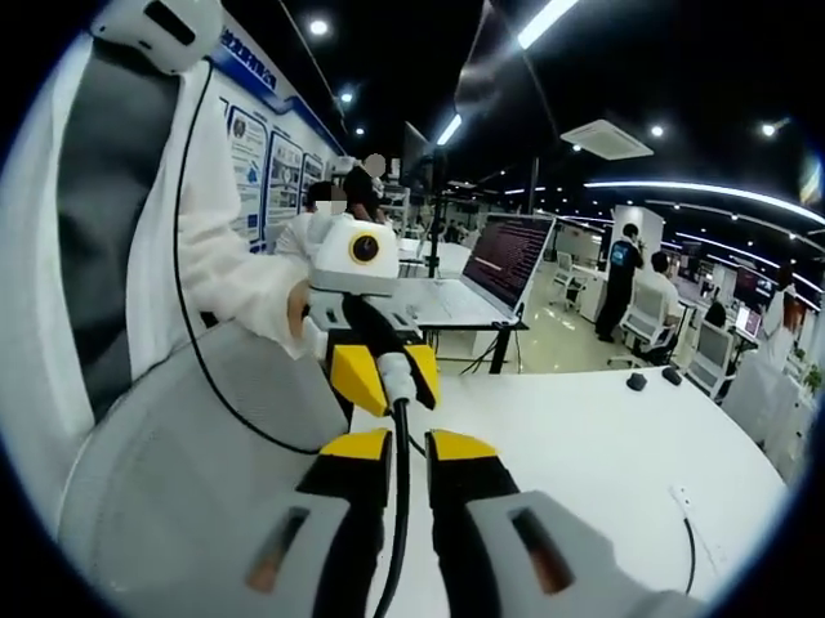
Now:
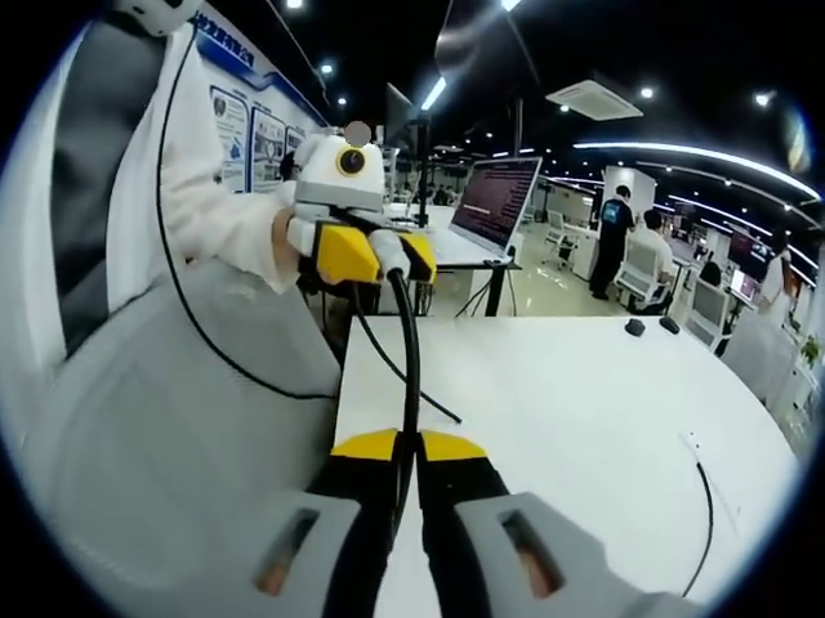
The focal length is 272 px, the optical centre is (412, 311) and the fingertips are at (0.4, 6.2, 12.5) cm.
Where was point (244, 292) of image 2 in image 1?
[259, 353]
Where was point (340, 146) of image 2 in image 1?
[354, 230]
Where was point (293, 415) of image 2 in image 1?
[302, 468]
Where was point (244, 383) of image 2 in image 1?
[258, 440]
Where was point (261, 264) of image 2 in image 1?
[276, 331]
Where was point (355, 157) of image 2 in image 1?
[368, 243]
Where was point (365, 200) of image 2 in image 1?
[378, 285]
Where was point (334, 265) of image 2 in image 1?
[344, 388]
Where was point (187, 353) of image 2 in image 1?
[206, 416]
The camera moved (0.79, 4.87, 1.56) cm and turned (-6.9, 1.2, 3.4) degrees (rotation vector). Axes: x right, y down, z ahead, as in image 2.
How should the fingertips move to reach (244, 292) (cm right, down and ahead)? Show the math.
Same point in image 1: (259, 353)
Lens distortion: too large to triangulate
Estimated depth ≈ 26.6 cm
Right of the camera ≈ -19.1 cm
Down from the camera ≈ -2.1 cm
From the fingertips = (right, down, depth) - fingertips = (-19.1, -2.1, 26.6) - (0.4, 6.2, 12.5) = (-19.5, -8.3, 14.1) cm
Between the fingers? no
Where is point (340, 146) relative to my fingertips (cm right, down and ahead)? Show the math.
Same point in image 1: (354, 230)
Lens distortion: too large to triangulate
Estimated depth ≈ 19.8 cm
Right of the camera ≈ -6.2 cm
Down from the camera ≈ -14.3 cm
From the fingertips = (right, down, depth) - fingertips = (-6.2, -14.3, 19.8) - (0.4, 6.2, 12.5) = (-6.6, -20.5, 7.3) cm
Between the fingers? no
